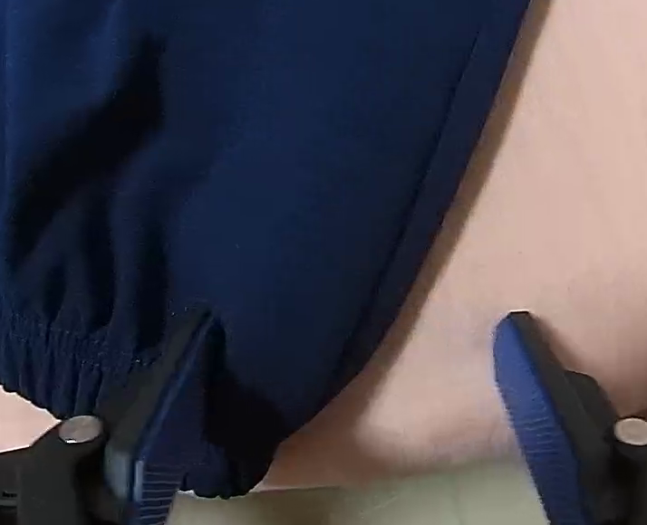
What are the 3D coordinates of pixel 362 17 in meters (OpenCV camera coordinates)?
(0.008, -0.055, 0.117)

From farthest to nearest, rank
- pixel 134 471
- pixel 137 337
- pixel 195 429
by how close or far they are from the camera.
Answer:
1. pixel 137 337
2. pixel 195 429
3. pixel 134 471

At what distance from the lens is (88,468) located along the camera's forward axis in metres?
0.069

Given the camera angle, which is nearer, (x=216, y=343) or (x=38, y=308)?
(x=216, y=343)

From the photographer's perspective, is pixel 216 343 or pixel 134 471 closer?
pixel 134 471

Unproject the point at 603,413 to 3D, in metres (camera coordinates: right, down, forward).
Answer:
(0.043, 0.025, 0.078)

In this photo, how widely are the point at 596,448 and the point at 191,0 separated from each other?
136 millimetres

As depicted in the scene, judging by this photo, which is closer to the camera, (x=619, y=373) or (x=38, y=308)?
(x=619, y=373)

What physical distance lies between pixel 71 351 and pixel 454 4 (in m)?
0.121

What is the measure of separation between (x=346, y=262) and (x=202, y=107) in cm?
5.4

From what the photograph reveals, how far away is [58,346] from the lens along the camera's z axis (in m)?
0.125

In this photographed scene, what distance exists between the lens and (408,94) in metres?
0.111

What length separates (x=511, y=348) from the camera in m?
0.094

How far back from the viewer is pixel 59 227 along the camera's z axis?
0.423ft

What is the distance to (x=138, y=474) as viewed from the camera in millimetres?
69

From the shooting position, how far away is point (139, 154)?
13.0 centimetres

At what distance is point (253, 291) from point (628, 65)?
0.091 metres

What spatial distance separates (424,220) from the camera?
0.108m

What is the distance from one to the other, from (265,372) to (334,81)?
63 mm

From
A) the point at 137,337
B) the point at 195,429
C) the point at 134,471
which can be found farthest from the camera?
the point at 137,337

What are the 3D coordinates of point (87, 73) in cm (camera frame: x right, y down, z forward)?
(-6.3, -4.8, 13.2)

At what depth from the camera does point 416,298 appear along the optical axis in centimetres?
10.6

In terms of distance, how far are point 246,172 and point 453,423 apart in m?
0.068
